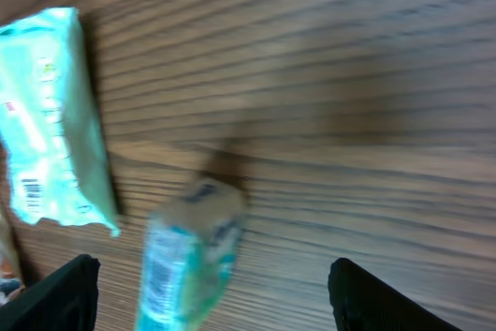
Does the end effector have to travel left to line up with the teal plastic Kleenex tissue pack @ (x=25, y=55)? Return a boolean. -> True
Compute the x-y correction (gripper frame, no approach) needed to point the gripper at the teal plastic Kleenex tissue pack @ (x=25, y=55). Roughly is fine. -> Left by 10 centimeters / up by 6 centimeters
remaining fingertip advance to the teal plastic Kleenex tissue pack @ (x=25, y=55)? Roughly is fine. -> 9 centimeters
